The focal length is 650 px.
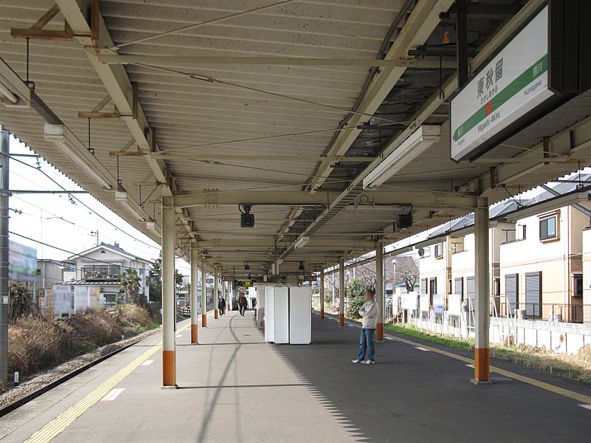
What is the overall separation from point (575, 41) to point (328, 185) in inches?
350

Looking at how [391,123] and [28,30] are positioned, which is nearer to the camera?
[28,30]

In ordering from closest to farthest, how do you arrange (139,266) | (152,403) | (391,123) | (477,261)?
(391,123) < (152,403) < (477,261) < (139,266)

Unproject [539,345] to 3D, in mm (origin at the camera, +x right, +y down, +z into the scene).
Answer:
(8730, 4424, 23344)

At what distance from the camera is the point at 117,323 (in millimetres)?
30766

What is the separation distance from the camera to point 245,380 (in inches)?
462

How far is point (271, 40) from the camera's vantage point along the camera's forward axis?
222 inches

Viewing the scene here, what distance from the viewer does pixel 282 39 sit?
5.62m

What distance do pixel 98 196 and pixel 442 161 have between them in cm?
712

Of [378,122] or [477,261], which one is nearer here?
[378,122]

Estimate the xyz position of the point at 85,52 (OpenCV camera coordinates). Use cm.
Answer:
(-174, -140, 540)

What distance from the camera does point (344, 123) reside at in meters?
7.93

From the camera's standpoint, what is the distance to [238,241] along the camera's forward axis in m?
21.8

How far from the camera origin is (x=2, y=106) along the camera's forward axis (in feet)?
24.5

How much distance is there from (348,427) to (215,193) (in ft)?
17.8

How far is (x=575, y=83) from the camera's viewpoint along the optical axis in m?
3.28

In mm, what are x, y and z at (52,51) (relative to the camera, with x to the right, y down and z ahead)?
(-2179, -1529, 5863)

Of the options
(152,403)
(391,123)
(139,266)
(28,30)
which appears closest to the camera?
(28,30)

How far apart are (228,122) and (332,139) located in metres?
1.50

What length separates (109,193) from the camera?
41.9 feet

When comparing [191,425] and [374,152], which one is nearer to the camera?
[191,425]

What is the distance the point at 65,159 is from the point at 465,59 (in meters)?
7.30

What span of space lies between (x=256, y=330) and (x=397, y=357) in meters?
11.6
